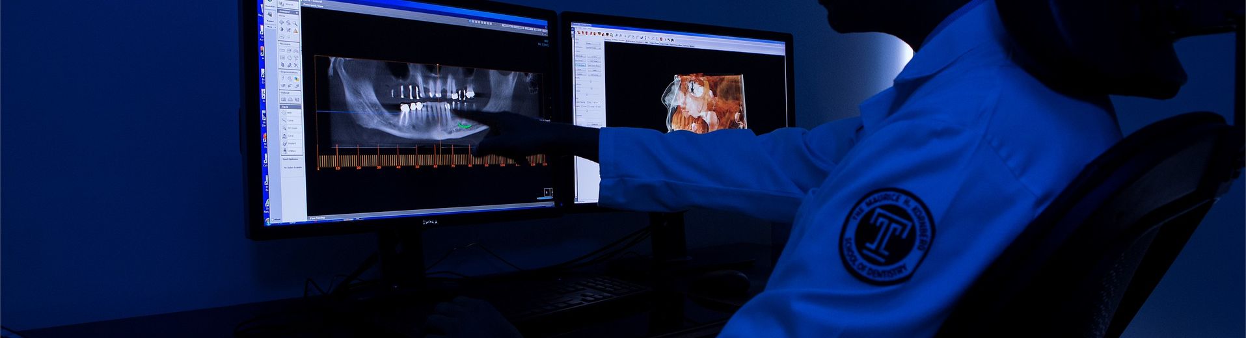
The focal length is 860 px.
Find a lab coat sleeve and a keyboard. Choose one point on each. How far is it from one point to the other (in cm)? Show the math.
Lab coat sleeve: pixel (717, 168), depth ≈ 130.1 cm
Keyboard: pixel (567, 297), depth ≈ 134.8 cm
Offset across the image ≈ 30.7 cm
Depth offset = 134.8 − 130.1 = 4.7 cm
Distance = √(offset across the image² + depth offset²) = √(30.7² + 4.7²) = 31.1 cm
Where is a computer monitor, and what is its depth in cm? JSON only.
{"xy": [672, 80], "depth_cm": 179.0}
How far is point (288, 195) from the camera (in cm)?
135.4
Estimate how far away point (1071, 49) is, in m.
0.75
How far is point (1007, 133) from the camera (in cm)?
78.2
